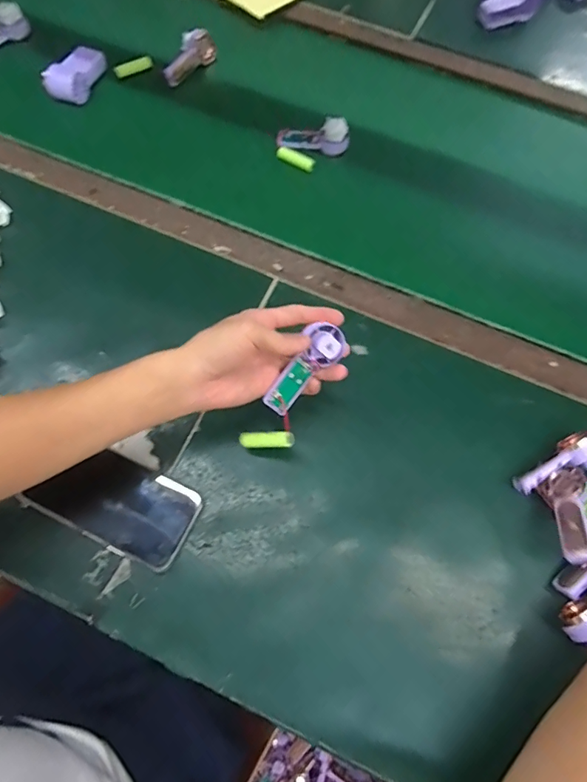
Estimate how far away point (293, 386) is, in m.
0.409
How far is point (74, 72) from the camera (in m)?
0.627
